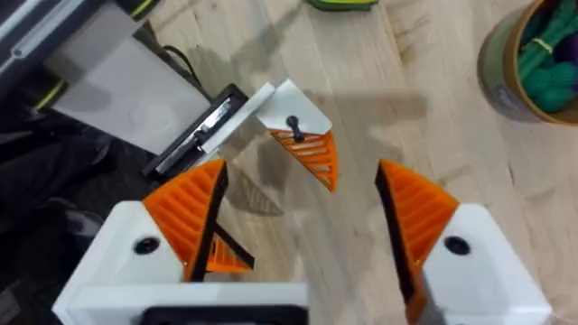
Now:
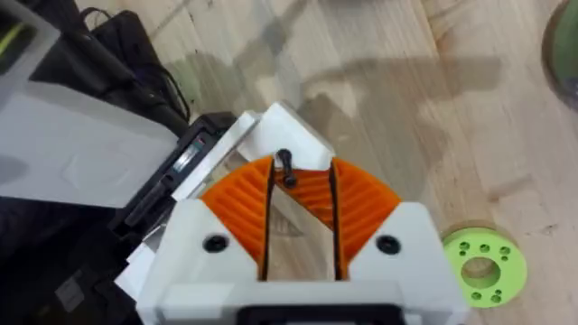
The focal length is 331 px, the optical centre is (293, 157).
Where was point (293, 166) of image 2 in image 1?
[299, 129]
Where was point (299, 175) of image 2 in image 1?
[304, 134]
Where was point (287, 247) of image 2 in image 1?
[269, 226]
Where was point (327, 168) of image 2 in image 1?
[324, 133]
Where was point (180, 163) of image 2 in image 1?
[211, 120]
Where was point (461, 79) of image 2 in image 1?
[418, 85]
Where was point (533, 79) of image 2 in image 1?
[471, 88]
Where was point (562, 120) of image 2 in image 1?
[491, 121]
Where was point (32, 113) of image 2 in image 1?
[131, 57]
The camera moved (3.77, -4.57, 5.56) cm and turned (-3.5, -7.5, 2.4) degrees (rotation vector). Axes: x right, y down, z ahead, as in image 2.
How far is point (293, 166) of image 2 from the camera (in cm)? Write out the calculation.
In image 1: (299, 129)
Lens distortion: small
With the camera's turn undone = (299, 129) rotated by (3.5, 7.5, -2.4) degrees = (341, 107)
Parallax in y = 107 - 166 = -59 px
Pixels from centre = 107 - 157 = -50 px
Depth = (focal length × move down - pixels from centre × move ahead) / parallax = (331 × (-4.57) - (-50) × 5.56) / (-59) = (-1512.67 - (-278)) / (-59) = -1234.67 / (-59) = 20.9 cm
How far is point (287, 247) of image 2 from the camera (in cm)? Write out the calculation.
In image 1: (269, 226)
Lens distortion: small
With the camera's turn undone = (269, 226) rotated by (3.5, 7.5, -2.4) degrees = (315, 205)
Parallax in y = 205 - 247 = -42 px
Pixels from centre = 205 - 157 = 48 px
Depth = (focal length × move down - pixels from centre × move ahead) / parallax = (331 × (-4.57) - 48 × 5.56) / (-42) = (-1512.67 - 266.88) / (-42) = -1779.55 / (-42) = 42.4 cm
